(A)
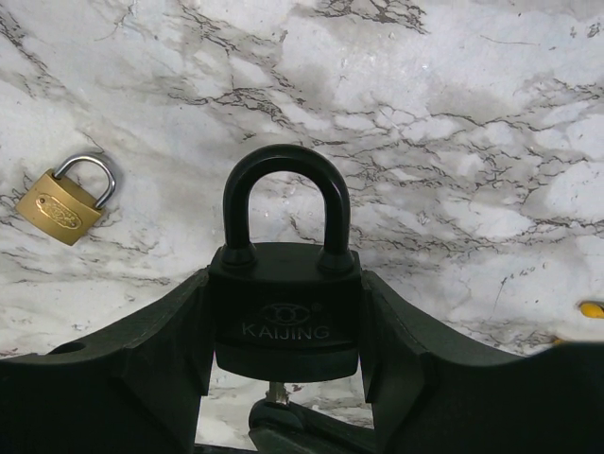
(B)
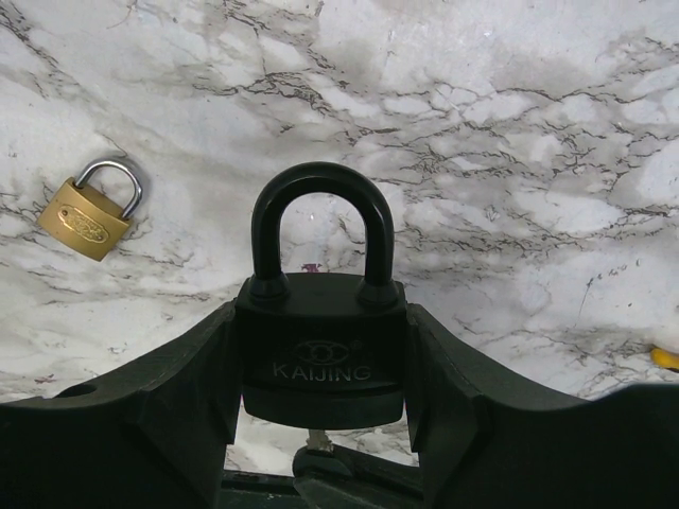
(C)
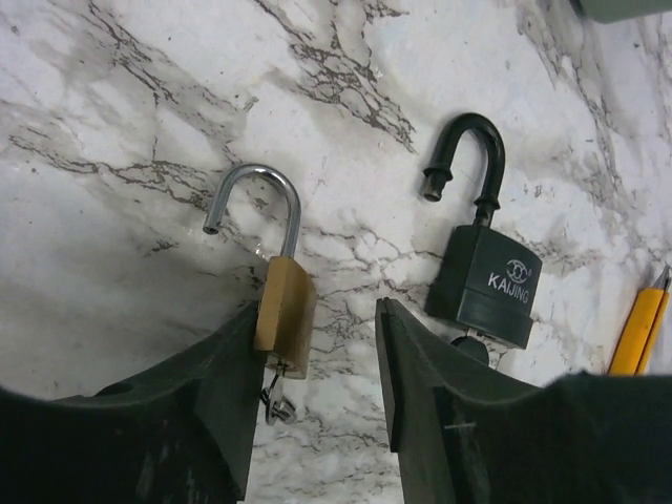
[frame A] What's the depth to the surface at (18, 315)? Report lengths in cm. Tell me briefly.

Depth: 25.5 cm.

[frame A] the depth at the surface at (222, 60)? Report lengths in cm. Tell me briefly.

Estimated at 19.8 cm.

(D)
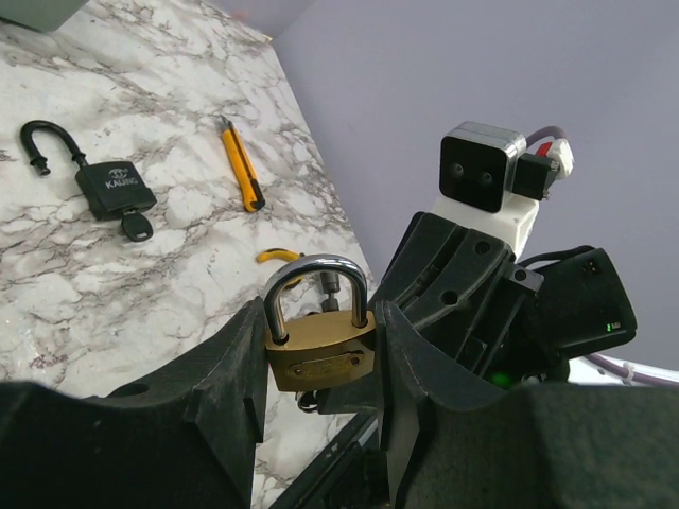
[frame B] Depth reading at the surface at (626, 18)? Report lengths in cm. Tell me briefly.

Maybe 20.5 cm.

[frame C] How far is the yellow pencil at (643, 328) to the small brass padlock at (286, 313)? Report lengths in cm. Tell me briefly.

Best guess: 33.0 cm.

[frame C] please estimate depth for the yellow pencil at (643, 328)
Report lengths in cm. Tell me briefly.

Maybe 32.5 cm.

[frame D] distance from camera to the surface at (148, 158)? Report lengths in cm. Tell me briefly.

Estimated at 46.0 cm.

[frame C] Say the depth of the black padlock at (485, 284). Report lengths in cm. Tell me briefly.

18.8 cm or so.

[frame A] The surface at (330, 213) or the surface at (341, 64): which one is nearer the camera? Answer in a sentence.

The surface at (330, 213) is closer.

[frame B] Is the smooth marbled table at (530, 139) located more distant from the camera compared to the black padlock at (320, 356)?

yep

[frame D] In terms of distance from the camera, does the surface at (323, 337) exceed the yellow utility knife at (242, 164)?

nope

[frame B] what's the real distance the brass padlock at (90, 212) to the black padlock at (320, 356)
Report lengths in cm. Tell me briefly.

About 16.0 cm.

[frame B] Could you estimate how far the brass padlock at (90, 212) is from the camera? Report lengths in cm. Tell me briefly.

Estimated at 21.4 cm.

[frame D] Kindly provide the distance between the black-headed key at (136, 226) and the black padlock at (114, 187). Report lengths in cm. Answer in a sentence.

They're about 4.0 cm apart.

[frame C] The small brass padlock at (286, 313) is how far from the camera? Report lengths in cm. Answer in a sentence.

It's 12.5 cm away.

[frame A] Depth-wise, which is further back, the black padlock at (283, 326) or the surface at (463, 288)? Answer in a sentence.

The surface at (463, 288) sits farther back.

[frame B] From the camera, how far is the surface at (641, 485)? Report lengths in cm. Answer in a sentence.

The depth is 3.4 cm.

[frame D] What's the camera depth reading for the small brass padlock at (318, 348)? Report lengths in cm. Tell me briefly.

Roughly 12.7 cm from the viewpoint.

